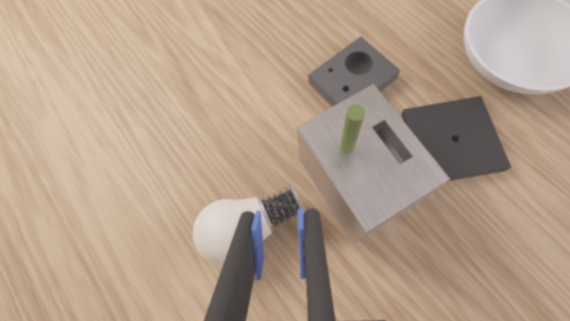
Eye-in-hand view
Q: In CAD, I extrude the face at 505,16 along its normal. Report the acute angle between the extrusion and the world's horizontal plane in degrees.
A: 47
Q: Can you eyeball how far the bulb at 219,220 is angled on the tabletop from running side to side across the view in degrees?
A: 23
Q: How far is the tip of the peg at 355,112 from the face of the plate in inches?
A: 2
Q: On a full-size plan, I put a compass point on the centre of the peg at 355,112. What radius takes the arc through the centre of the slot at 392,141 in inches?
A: 1
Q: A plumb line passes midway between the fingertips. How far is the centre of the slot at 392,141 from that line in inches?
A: 3
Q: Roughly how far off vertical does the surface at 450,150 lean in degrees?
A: 90
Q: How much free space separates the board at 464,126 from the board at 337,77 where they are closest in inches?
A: 1
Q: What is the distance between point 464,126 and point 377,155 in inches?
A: 4
